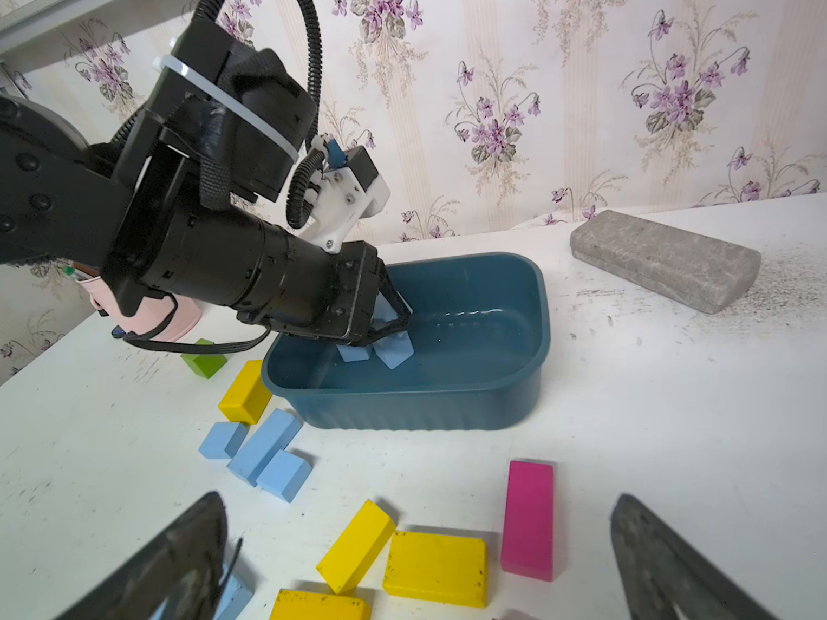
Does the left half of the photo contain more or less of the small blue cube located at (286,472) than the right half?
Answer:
more
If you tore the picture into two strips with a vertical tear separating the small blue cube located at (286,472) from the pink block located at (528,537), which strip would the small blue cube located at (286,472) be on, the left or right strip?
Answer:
left
